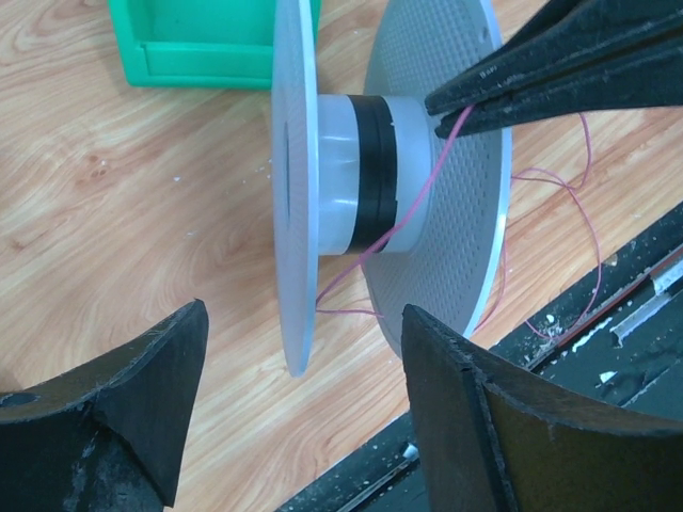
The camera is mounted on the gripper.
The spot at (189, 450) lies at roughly 316 mm from the camera.
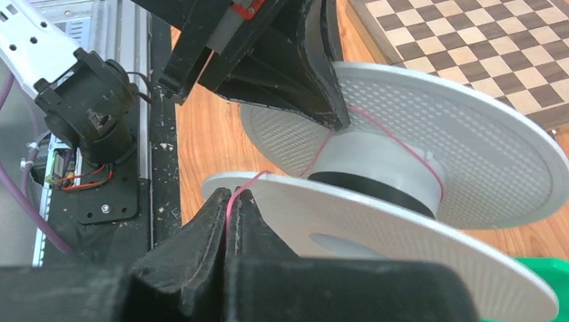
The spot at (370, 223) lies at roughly 167 mm from the camera.
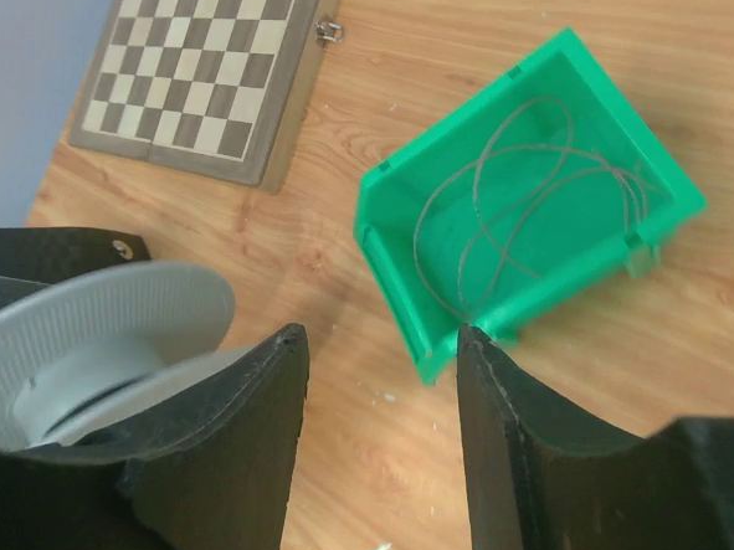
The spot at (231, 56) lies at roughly 477 mm from the camera.
